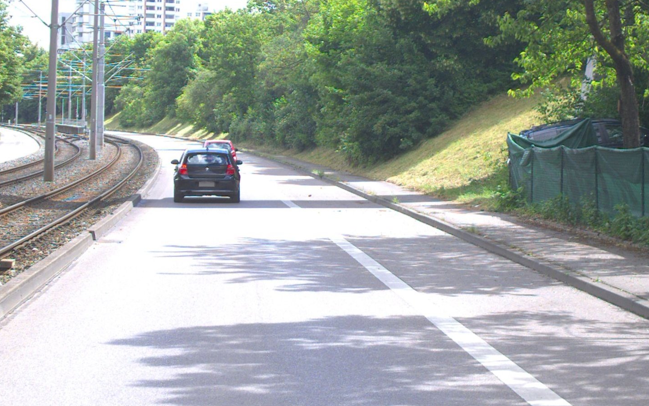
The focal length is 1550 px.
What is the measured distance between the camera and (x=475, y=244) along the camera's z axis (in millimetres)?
25658

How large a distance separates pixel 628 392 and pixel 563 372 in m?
0.94

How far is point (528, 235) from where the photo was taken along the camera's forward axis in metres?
26.0

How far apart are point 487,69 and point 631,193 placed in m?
35.5

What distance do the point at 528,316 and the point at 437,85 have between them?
1723 inches

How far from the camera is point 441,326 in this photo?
13.9m

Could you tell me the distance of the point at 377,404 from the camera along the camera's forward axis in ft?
31.8

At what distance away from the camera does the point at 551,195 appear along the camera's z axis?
29506 mm

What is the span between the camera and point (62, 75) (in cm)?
5413

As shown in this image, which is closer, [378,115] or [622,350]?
[622,350]

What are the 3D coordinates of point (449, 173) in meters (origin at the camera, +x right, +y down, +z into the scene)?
(4.04, -0.96, 50.37)

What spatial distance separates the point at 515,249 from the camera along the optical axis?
2277cm

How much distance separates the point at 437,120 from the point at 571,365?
46798 millimetres

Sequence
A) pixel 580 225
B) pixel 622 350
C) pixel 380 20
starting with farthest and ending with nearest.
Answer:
pixel 380 20 > pixel 580 225 > pixel 622 350

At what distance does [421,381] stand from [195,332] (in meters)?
3.14

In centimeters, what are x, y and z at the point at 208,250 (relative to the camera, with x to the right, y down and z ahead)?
(-176, 71, 2348)

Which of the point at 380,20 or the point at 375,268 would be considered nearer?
the point at 375,268

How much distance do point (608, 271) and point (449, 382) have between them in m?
8.63

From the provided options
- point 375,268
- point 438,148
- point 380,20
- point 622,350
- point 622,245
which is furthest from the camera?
point 380,20

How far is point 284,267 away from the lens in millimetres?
20157

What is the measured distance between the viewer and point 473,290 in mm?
17451

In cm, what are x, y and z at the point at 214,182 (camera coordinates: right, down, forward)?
(-276, -50, 3893)

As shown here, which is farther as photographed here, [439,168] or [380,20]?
[380,20]
